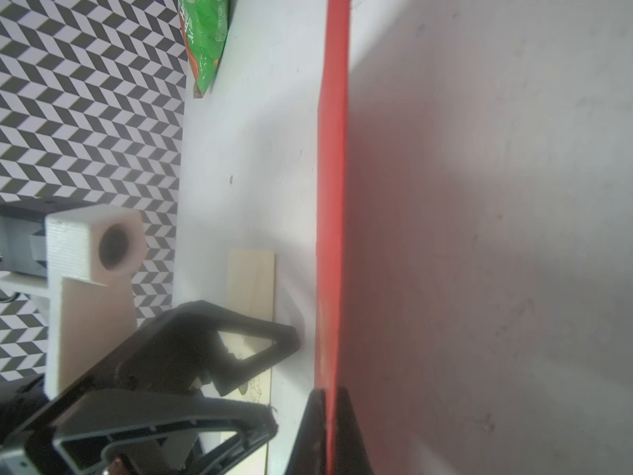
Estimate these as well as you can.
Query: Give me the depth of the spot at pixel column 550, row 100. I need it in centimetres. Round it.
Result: 7 centimetres
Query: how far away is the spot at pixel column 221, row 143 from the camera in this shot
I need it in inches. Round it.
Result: 12 inches
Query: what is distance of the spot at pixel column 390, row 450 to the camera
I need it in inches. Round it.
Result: 4 inches
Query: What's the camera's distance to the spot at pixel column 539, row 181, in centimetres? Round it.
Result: 7 centimetres
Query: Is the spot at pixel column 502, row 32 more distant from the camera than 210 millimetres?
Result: no
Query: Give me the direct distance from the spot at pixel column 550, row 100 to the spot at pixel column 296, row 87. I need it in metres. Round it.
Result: 0.15 metres
